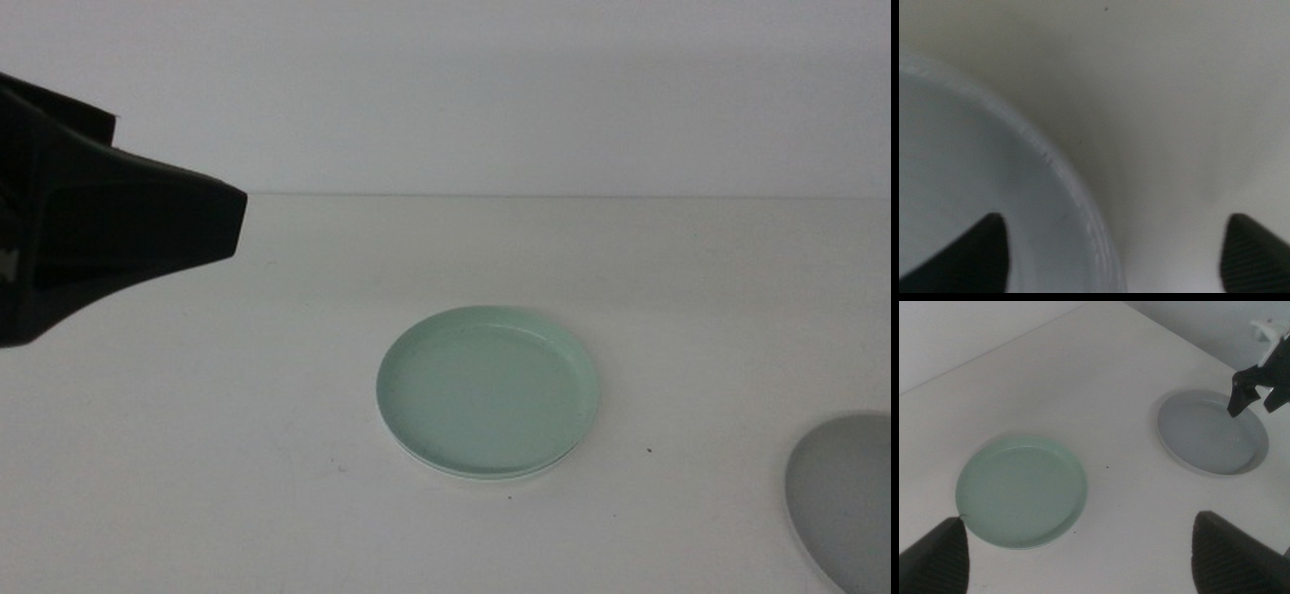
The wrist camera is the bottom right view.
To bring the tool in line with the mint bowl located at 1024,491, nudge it left.
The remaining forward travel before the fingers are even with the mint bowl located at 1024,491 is 0.384 m.
